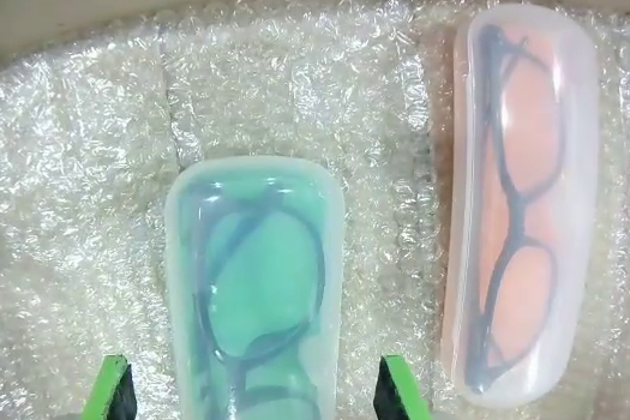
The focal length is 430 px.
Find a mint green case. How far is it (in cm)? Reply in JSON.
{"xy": [256, 334], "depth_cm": 15.5}
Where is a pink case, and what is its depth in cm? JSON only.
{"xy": [516, 201], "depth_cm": 15.0}
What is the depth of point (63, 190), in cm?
15.4
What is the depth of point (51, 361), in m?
0.17
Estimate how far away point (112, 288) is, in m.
0.17
